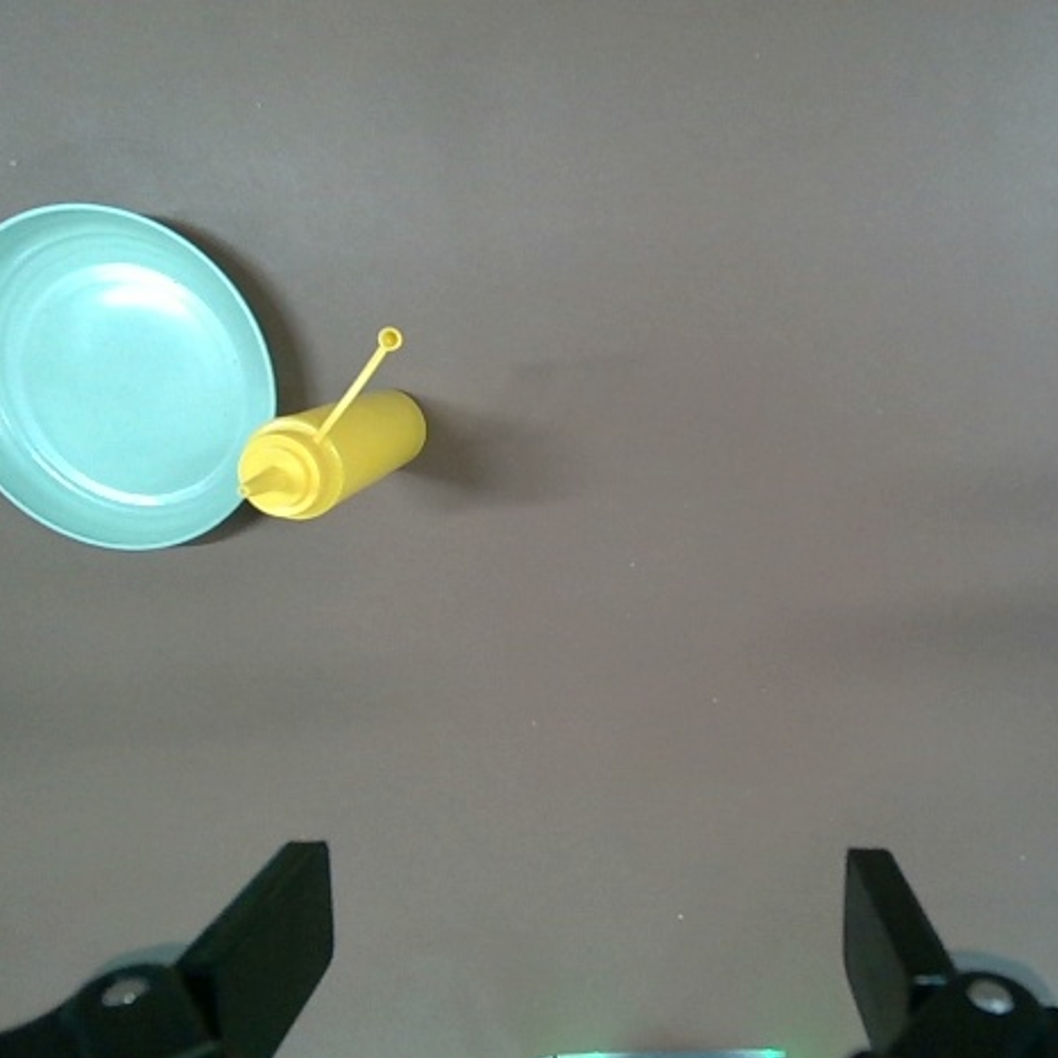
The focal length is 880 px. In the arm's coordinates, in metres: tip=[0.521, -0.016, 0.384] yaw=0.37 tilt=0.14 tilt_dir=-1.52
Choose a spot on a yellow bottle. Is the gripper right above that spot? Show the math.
Yellow bottle: at (322, 454)
Where the gripper would land: (655, 492)
Offset right in the picture ≈ -0.147 m
Offset up in the picture ≈ 0.045 m
Picture right, in the arm's axes = (cos(yaw), sin(yaw)) = (cos(0.37), sin(0.37)) = (0.932, 0.362)
Picture up, in the arm's axes = (-sin(yaw), cos(yaw)) = (-0.362, 0.932)
Move = offset right × picture right + offset up × picture up = -0.147 × (0.932, 0.362) + 0.045 × (-0.362, 0.932) = (-0.153, -0.011) m
New position = tip + move = (0.521, -0.016) + (-0.153, -0.011) = (0.368, -0.027) m
Distance to move = √((-0.153)² + (-0.011)²) = 0.153 m
Lined up (within 0.02 m)? 0.153 ≥ 0.02, so no
